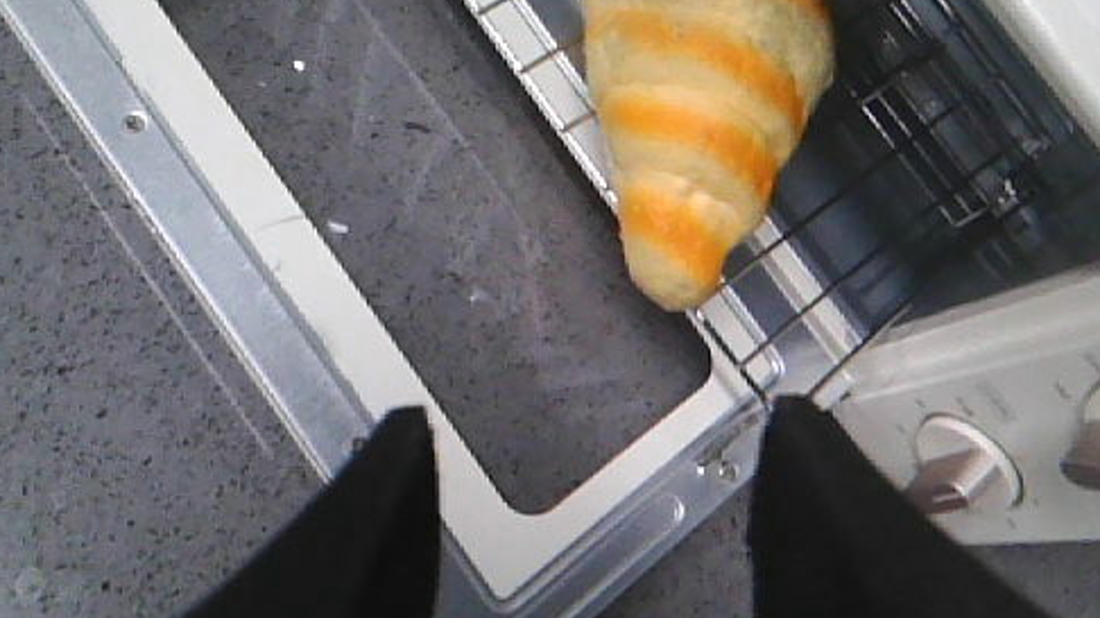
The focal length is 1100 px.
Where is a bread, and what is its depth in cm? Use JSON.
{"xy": [709, 37], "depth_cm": 31.5}
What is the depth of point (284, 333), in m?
0.33
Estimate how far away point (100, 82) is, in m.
0.33
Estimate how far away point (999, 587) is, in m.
0.08
